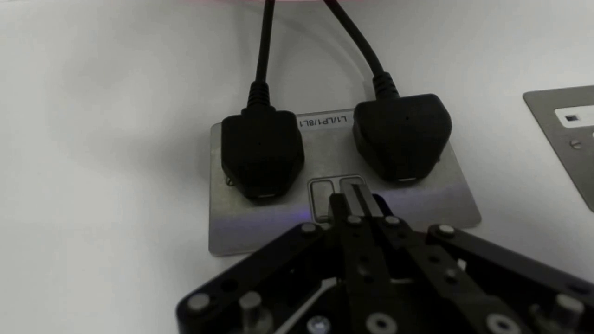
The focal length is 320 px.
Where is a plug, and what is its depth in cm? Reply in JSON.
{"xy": [403, 124], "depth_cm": 17.1}
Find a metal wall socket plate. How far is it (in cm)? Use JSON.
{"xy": [432, 201], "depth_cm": 17.7}
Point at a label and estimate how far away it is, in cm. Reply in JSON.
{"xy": [332, 119], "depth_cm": 20.7}
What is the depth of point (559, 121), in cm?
19.9
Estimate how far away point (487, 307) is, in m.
0.07
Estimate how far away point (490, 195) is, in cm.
17.8
